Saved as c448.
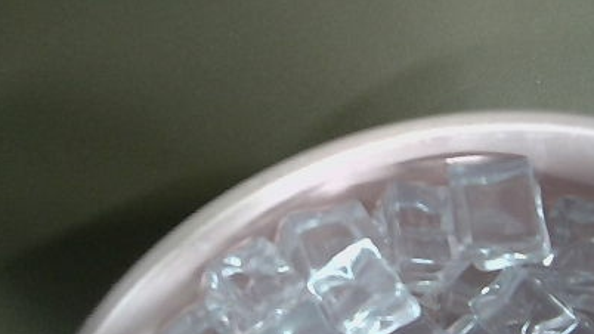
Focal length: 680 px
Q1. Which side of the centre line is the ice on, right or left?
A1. right

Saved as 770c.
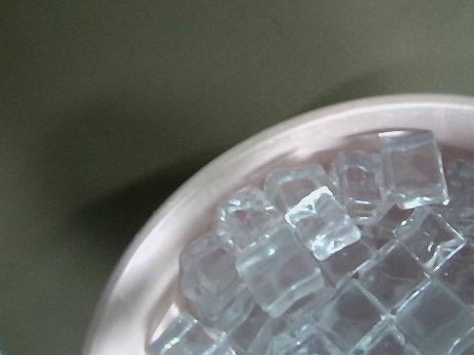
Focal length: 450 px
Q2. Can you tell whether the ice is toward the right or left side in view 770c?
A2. right

